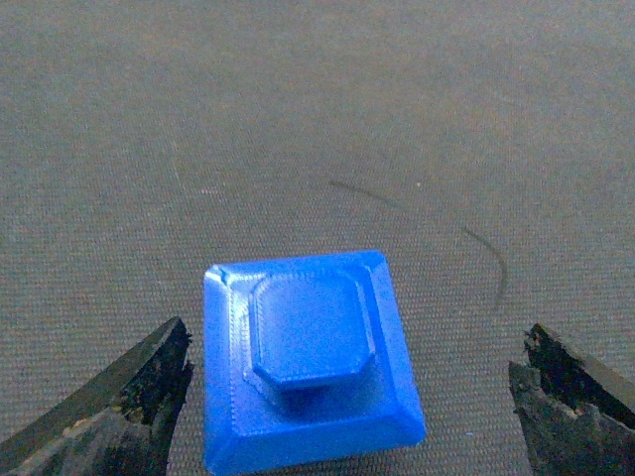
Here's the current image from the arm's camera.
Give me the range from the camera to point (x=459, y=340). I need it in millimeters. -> 164mm
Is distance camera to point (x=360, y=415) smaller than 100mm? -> Yes
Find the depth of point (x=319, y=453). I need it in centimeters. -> 8.1cm
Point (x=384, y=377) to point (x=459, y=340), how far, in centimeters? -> 9.0cm
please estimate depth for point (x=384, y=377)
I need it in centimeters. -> 8.4cm
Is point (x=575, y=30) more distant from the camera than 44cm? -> No
